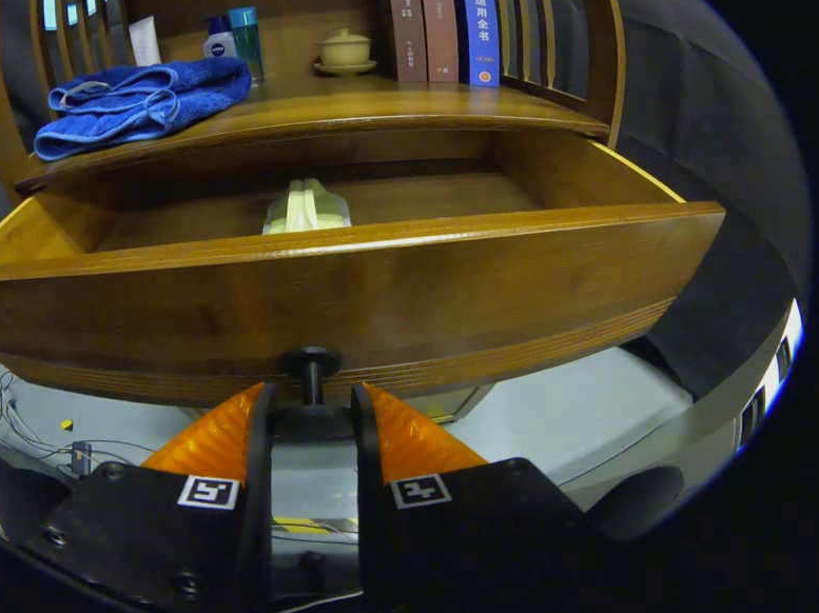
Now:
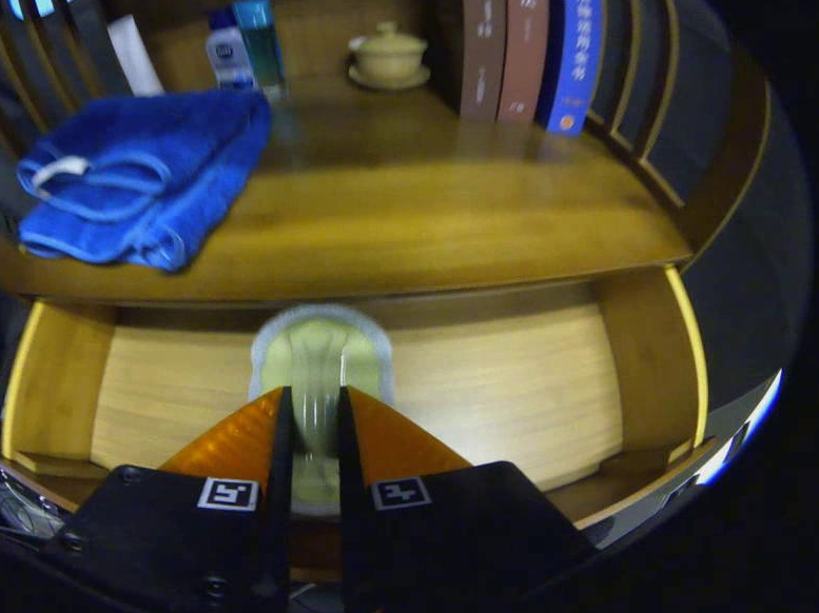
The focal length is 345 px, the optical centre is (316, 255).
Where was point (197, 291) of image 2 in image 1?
[181, 142]
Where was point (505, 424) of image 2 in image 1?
hidden
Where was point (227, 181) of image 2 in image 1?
[215, 98]
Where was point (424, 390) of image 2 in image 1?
hidden
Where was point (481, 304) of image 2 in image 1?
[439, 216]
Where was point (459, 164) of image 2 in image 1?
[395, 92]
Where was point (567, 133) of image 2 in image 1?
[488, 85]
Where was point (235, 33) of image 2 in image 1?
[227, 34]
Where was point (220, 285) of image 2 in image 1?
[201, 138]
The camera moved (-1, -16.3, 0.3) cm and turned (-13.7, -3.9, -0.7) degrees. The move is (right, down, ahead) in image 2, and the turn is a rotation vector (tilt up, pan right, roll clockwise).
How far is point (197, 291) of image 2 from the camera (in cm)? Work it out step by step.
Same point in image 1: (181, 142)
Lens distortion: too large to triangulate
Estimated depth ≈ 19.1 cm
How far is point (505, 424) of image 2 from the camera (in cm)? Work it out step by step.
Same point in image 1: hidden, so can't triangulate
Estimated depth ≈ 21.4 cm
